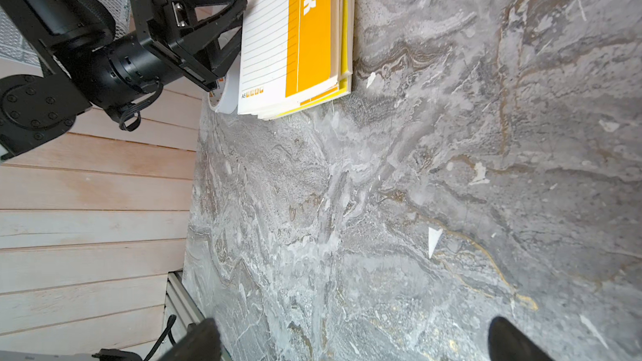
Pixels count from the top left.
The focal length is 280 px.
What lateral offset do the fingertips have to make up to be aligned with the notebook near (297,19)? I need it in inches.
2.3 inches to the left
How far into the scene is the notebook near (297,19), counting from the camera? I need it in inches.
10.4 inches
Seen from my wrist camera, is the notebook near (297,19) above or below my line, and how far? I need it in inches.
3.8 inches up
